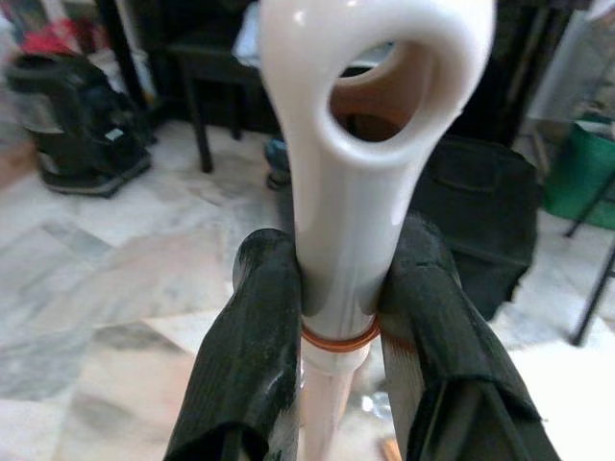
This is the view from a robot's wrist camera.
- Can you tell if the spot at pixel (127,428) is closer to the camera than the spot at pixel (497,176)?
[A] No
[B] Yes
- B
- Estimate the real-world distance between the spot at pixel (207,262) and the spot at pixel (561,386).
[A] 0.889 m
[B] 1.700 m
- A
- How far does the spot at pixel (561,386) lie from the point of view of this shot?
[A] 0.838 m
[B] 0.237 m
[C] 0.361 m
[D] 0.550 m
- A
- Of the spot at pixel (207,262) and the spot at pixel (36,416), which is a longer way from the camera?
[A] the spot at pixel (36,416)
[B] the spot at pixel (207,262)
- B
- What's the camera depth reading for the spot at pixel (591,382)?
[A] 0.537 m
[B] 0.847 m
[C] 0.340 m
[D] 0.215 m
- B
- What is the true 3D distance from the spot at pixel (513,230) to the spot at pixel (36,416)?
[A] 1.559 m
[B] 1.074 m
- B
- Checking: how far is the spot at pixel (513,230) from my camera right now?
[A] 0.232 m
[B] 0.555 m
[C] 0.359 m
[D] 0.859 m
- D
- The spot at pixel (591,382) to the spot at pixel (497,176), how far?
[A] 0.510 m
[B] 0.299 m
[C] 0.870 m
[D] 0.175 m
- A
